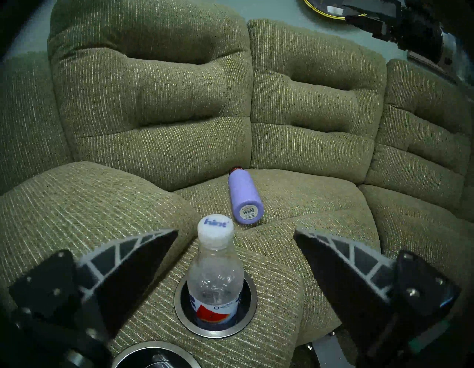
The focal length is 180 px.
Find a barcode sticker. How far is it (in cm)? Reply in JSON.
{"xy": [247, 211], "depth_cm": 42.2}
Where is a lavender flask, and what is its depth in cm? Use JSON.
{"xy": [244, 195], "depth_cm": 43.2}
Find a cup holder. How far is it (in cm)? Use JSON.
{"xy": [246, 321], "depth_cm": 19.8}
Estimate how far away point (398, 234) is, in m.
0.442
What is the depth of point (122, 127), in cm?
44.5
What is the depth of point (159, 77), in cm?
47.2
